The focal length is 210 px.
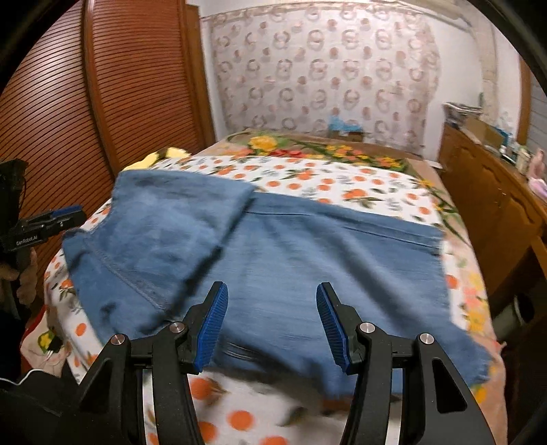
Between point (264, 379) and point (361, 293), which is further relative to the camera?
point (361, 293)

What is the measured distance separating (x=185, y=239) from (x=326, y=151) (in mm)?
1170

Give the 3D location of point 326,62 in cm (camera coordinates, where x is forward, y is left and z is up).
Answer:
(141.5, -50.4, 156.9)

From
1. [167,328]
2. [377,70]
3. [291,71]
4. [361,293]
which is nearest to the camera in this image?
[167,328]

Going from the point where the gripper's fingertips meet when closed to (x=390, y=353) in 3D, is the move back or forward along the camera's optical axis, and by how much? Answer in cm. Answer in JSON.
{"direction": "back", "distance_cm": 7.1}

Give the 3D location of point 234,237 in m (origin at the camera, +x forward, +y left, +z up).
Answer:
(0.265, 0.046, -0.002)

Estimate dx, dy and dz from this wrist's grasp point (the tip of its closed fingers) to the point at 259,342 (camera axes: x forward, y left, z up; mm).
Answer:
(41, 11, -57)

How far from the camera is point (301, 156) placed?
1158 millimetres

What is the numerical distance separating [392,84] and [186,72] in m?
1.686

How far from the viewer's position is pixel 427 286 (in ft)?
0.631

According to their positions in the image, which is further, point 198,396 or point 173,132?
point 173,132

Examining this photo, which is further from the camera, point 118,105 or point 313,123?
point 313,123

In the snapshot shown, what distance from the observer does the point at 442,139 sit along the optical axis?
140.6 cm

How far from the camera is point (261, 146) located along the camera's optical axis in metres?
1.273

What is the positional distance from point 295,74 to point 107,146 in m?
1.725

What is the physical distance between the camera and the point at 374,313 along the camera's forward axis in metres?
0.180

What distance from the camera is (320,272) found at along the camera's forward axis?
0.224 metres

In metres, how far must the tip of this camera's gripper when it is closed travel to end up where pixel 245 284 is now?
0.093

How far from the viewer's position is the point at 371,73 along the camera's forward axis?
4.376 feet

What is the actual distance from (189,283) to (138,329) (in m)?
0.073

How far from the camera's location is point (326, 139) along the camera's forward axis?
1.365 metres

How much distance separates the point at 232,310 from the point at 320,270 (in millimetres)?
102

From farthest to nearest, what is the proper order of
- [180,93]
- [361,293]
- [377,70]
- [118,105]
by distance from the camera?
1. [377,70]
2. [180,93]
3. [118,105]
4. [361,293]

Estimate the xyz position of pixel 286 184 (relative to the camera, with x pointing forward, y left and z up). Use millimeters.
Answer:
(377, -28, 92)

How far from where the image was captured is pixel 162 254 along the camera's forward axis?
0.741ft

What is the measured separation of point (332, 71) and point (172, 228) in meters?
2.030

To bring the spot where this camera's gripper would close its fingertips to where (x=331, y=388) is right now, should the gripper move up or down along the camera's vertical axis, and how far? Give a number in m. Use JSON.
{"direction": "down", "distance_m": 0.086}
